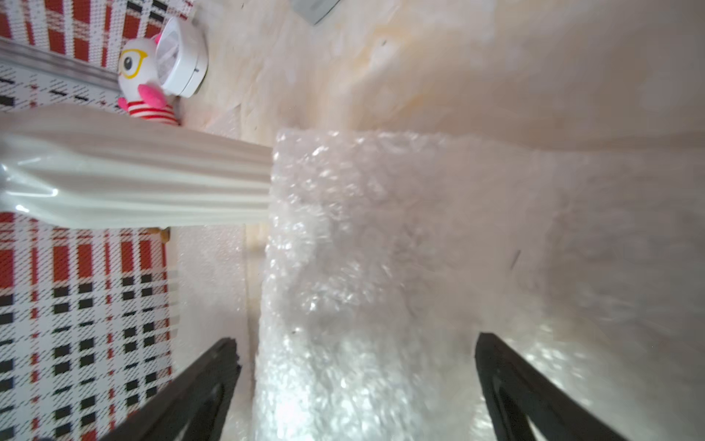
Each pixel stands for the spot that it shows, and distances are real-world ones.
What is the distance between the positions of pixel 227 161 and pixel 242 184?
16 millimetres

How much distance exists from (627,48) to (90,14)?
787mm

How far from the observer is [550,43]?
0.361 feet

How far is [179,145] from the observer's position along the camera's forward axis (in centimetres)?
13.9

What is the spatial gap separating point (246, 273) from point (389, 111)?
251 millimetres

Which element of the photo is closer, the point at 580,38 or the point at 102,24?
the point at 580,38

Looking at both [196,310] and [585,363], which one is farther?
[196,310]

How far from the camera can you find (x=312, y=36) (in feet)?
0.724

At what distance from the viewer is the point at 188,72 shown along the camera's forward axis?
38.1 cm

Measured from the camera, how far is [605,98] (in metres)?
0.099

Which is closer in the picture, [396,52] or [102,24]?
[396,52]

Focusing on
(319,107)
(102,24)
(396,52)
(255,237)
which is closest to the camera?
(396,52)

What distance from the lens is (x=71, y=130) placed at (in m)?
0.112

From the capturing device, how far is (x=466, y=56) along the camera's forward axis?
0.134 m

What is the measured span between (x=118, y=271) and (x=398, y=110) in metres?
0.742

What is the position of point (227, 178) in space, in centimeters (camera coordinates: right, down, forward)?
(-7.9, -2.5, 15.6)

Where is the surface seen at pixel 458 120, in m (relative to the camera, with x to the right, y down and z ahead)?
(0.059, -0.052, 0.137)

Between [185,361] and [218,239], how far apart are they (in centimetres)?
28.6

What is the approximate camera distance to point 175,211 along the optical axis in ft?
0.468

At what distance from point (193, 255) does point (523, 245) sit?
492 mm

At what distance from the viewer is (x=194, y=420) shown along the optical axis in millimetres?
82

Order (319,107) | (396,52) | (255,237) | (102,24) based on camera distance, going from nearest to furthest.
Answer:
(396,52) < (319,107) < (255,237) < (102,24)

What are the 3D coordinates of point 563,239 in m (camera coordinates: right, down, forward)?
(0.093, 0.008, 0.109)
